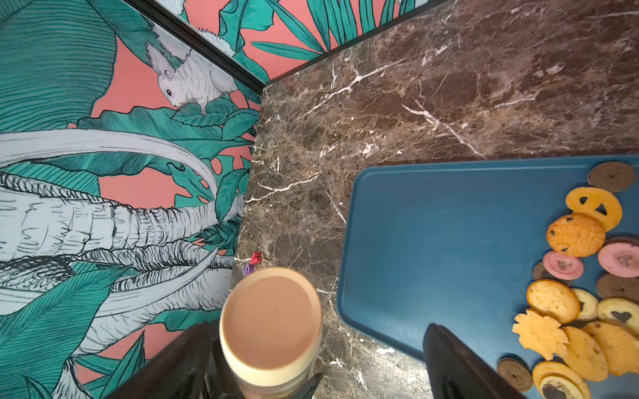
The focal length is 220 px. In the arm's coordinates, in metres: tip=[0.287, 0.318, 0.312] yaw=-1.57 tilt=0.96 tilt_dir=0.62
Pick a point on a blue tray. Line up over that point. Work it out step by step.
Blue tray: at (444, 247)
Where the gripper would land: (452, 291)
Offset right in the picture ≈ -0.002 m
Offset up in the picture ≈ 0.057 m
Picture right, in the arm's axes = (cos(yaw), sin(yaw)) = (cos(-1.57), sin(-1.57)) = (0.001, -1.000)
Picture up, in the arm's axes = (-sin(yaw), cos(yaw)) = (1.000, 0.001)
Move = offset right · picture right + offset up · picture up = -0.002 · (0.001, -1.000) + 0.057 · (1.000, 0.001) = (0.057, 0.002) m
Target = tip + move = (0.287, 0.318) + (0.057, 0.002) = (0.344, 0.320) m
Distance to move = √(0.057² + 0.002²) = 0.057 m
Already lined up (within 0.02 m)? 0.057 ≥ 0.02, so no
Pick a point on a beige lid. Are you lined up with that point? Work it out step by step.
Beige lid: at (271, 312)
Where the gripper would land: (452, 291)
Offset right in the picture ≈ -0.082 m
Offset up in the picture ≈ -0.005 m
Picture right, in the arm's axes = (cos(yaw), sin(yaw)) = (cos(-1.57), sin(-1.57)) = (0.001, -1.000)
Picture up, in the arm's axes = (-sin(yaw), cos(yaw)) = (1.000, 0.001)
Move = offset right · picture right + offset up · picture up = -0.082 · (0.001, -1.000) + (-0.005) · (1.000, 0.001) = (-0.005, 0.082) m
Target = tip + move = (0.287, 0.318) + (-0.005, 0.082) = (0.282, 0.400) m
Distance to move = √((-0.005)² + 0.082²) = 0.082 m
Lined up (within 0.02 m)? 0.082 ≥ 0.02, so no
